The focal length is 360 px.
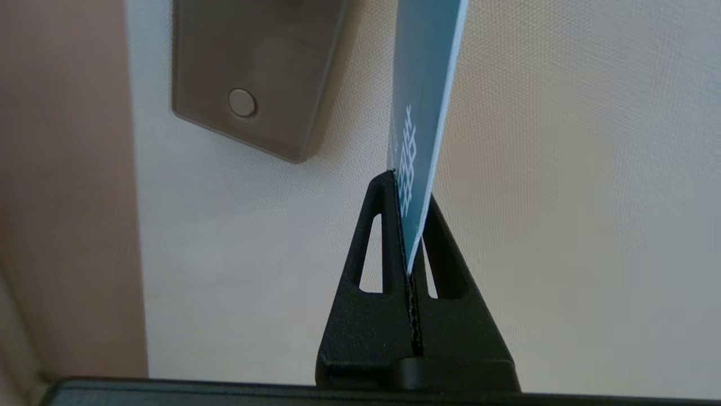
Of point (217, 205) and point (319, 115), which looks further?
point (217, 205)

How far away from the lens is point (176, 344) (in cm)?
33.9

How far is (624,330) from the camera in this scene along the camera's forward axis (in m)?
0.207

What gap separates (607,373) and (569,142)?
0.167 m

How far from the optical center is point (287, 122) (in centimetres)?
16.5

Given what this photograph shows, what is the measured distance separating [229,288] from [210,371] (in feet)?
0.446

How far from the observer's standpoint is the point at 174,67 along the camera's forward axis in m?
0.163

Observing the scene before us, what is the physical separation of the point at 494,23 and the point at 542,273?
0.433 ft

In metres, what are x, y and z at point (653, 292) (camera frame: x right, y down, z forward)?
(0.154, 0.047, 0.189)

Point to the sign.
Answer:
[422,84]

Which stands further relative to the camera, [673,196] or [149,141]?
[149,141]

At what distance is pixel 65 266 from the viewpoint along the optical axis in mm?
488

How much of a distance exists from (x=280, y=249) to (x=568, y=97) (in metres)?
0.178

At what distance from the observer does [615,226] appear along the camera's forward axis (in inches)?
6.82

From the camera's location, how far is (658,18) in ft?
0.413

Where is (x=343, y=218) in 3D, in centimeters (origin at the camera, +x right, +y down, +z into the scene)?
(-1.0, 0.8, 21.0)

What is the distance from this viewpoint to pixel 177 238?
10.00 inches

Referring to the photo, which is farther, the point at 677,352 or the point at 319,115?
the point at 677,352
